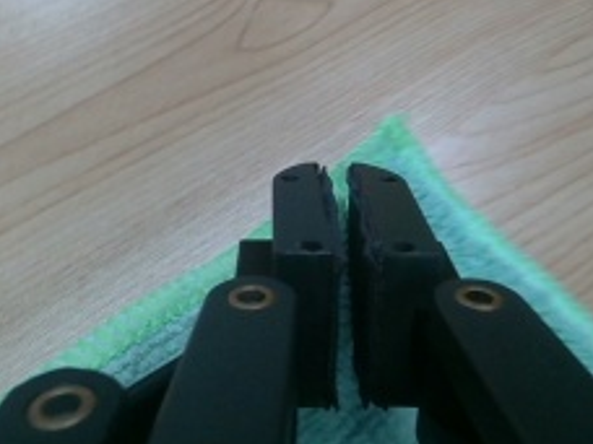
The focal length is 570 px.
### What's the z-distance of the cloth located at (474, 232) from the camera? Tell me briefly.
The camera sees the cloth located at (474, 232) at a depth of 11.8 cm.

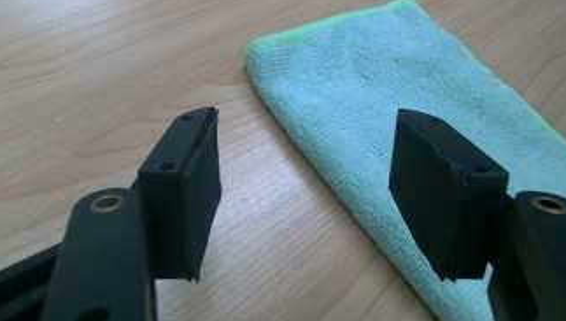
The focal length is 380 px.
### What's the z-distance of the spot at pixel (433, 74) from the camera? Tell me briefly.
The camera sees the spot at pixel (433, 74) at a depth of 20.3 cm.

